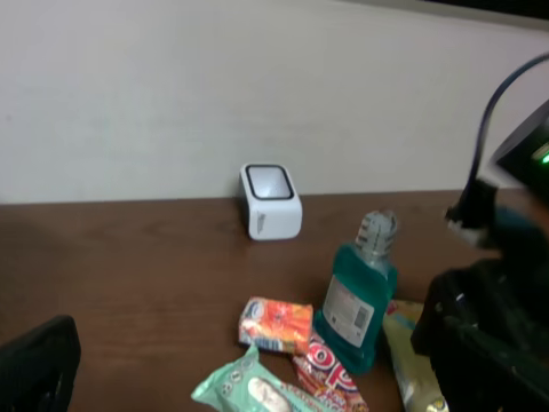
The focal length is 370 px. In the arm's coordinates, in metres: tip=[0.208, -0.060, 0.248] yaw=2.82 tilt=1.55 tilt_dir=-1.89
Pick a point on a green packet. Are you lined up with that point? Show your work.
Green packet: at (241, 388)
Spot straight below the gripper: below the picture
Gap right in the picture ≈ 0.019 m
Gap up in the picture ≈ 0.148 m
Picture right, in the arm's axes = (cos(yaw), sin(yaw)) = (cos(2.82), sin(2.82)) = (-0.949, 0.316)
Picture up, in the arm's axes = (-sin(yaw), cos(yaw)) = (-0.316, -0.949)
Move = gap right × picture right + gap up × picture up = 0.019 × (-0.949, 0.316) + 0.148 × (-0.316, -0.949) = (-0.065, -0.134) m
New position = tip + move = (0.208, -0.060) + (-0.065, -0.134) = (0.143, -0.194) m
Distance to move = √((-0.065)² + (-0.134)²) = 0.149 m
Lined up (within 0.02 m)? 0.149 ≥ 0.02, so no
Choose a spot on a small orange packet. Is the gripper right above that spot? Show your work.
Small orange packet: at (275, 325)
Spot straight below the gripper: below the picture
Gap right in the picture ≈ 0.049 m
Gap up in the picture ≈ 0.212 m
Picture right, in the arm's axes = (cos(yaw), sin(yaw)) = (cos(2.82), sin(2.82)) = (-0.949, 0.316)
Picture up, in the arm's axes = (-sin(yaw), cos(yaw)) = (-0.316, -0.949)
Move = gap right × picture right + gap up × picture up = 0.049 × (-0.949, 0.316) + 0.212 × (-0.316, -0.949) = (-0.113, -0.186) m
New position = tip + move = (0.208, -0.060) + (-0.113, -0.186) = (0.095, -0.246) m
Distance to move = √((-0.113)² + (-0.186)²) = 0.218 m
Lined up (within 0.02 m)? 0.218 ≥ 0.02, so no
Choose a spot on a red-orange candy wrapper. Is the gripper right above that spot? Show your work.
Red-orange candy wrapper: at (325, 379)
Spot straight below the gripper: below the picture
Gap right in the picture ≈ 0.103 m
Gap up in the picture ≈ 0.178 m
Picture right, in the arm's axes = (cos(yaw), sin(yaw)) = (cos(2.82), sin(2.82)) = (-0.949, 0.316)
Picture up, in the arm's axes = (-sin(yaw), cos(yaw)) = (-0.316, -0.949)
Move = gap right × picture right + gap up × picture up = 0.103 × (-0.949, 0.316) + 0.178 × (-0.316, -0.949) = (-0.154, -0.136) m
New position = tip + move = (0.208, -0.060) + (-0.154, -0.136) = (0.054, -0.196) m
Distance to move = √((-0.154)² + (-0.136)²) = 0.205 m
Lined up (within 0.02 m)? 0.205 ≥ 0.02, so no
